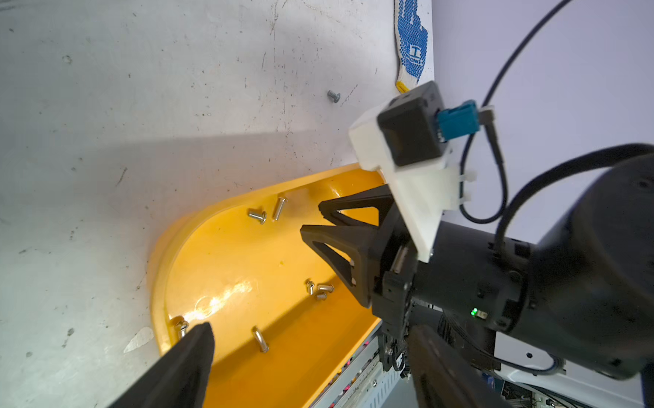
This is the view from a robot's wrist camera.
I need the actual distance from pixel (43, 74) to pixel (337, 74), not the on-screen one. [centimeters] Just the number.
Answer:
26.9
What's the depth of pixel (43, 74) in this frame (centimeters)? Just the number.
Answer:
12.7
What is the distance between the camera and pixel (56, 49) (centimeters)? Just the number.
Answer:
13.0
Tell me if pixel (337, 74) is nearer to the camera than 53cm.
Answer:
yes
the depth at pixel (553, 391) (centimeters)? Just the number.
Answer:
32.1
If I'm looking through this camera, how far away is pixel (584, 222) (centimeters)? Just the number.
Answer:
10.3
